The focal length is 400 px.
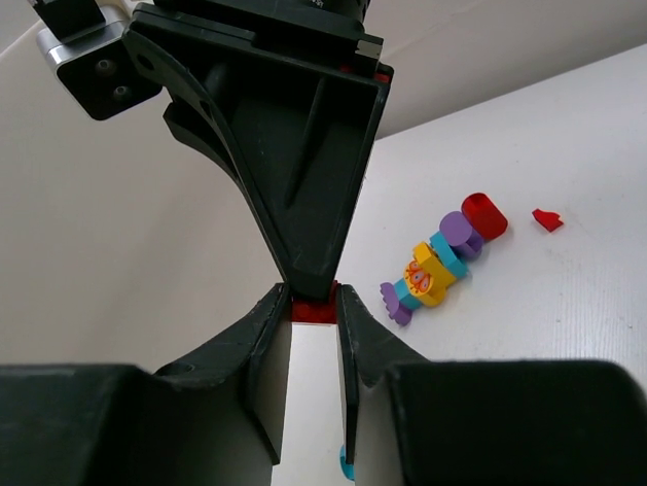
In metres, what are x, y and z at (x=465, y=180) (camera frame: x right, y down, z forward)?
(0.228, -0.100, 0.645)

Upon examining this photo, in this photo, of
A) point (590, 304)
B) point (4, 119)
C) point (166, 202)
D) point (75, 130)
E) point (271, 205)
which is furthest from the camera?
point (166, 202)

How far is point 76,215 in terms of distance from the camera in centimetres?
52.5

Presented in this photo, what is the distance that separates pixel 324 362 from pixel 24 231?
1.413ft

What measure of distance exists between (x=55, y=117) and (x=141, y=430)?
0.61 metres

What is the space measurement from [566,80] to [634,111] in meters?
0.14

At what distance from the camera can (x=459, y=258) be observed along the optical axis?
0.55 m

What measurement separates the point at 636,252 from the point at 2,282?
0.70 metres

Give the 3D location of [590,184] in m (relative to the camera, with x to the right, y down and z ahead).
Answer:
(0.335, -0.073, 0.497)

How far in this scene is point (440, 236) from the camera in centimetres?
55.2

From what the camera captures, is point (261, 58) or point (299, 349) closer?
point (261, 58)

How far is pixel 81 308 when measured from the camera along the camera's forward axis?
51.6cm

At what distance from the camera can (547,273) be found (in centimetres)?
46.6

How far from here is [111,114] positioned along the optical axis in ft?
0.70

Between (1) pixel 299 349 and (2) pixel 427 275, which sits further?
(1) pixel 299 349

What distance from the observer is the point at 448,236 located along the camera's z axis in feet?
1.78

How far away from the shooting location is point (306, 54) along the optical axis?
6.29 inches

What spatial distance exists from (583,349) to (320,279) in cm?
37.7

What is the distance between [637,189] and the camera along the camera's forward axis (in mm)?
455

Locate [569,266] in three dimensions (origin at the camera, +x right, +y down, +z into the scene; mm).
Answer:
(282, 27, 454)

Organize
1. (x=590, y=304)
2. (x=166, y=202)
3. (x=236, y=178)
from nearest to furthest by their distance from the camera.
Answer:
1. (x=236, y=178)
2. (x=590, y=304)
3. (x=166, y=202)

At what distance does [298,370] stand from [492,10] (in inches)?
26.09

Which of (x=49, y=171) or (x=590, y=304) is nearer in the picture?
(x=590, y=304)
